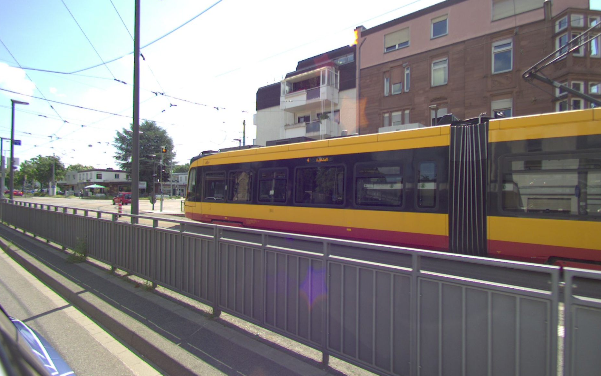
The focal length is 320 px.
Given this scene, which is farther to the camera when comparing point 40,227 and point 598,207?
point 40,227

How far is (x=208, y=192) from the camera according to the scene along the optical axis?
14.6 meters

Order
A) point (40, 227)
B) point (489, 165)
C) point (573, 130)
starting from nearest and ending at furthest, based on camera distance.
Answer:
point (573, 130) → point (489, 165) → point (40, 227)

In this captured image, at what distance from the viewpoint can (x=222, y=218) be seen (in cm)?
1321

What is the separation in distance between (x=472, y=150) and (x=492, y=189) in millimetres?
971

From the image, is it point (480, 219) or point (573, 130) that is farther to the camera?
point (480, 219)

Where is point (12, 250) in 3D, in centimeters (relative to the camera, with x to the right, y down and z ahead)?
(-639, 133, 702)

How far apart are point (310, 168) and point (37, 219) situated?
777 centimetres

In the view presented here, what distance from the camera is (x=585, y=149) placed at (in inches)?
246

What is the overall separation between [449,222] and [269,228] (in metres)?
6.06

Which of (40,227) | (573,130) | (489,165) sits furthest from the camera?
(40,227)

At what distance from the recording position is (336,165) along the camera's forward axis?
32.3 feet

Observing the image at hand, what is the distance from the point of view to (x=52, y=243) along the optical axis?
774 centimetres

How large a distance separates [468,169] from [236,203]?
8350 millimetres

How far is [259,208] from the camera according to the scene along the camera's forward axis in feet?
38.7

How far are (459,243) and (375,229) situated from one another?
210 cm

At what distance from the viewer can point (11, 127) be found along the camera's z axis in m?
12.1

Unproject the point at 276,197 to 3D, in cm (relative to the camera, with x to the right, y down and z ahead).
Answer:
(-95, 35, 1236)

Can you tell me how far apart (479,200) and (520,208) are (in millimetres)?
801

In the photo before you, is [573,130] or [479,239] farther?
[479,239]

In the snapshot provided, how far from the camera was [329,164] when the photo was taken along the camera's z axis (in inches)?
391

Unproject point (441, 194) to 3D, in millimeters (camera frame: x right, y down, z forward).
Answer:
(3357, 158, 7726)

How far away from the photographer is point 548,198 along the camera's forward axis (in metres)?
6.74
